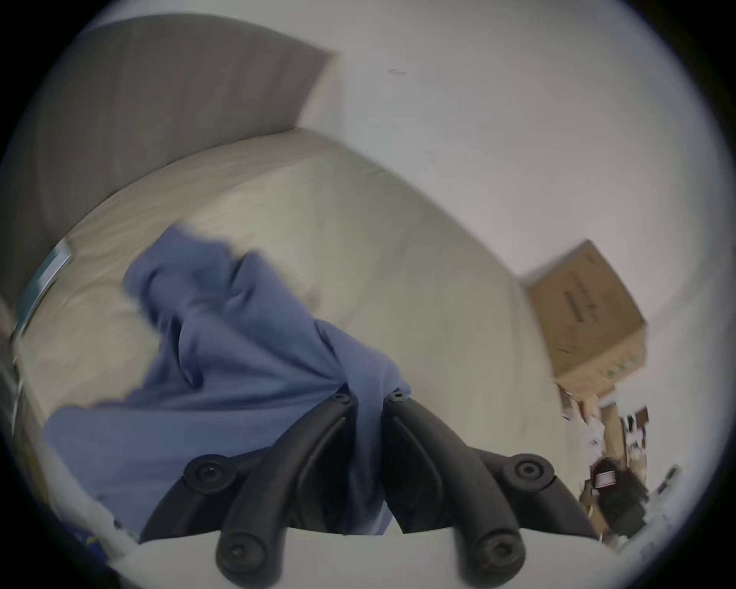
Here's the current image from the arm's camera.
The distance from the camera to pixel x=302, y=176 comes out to 499 mm.
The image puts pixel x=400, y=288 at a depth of 440 mm.
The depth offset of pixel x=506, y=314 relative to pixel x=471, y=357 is 259 mm.
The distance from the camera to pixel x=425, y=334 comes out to 406 mm.
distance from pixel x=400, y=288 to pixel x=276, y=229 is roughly 264 mm
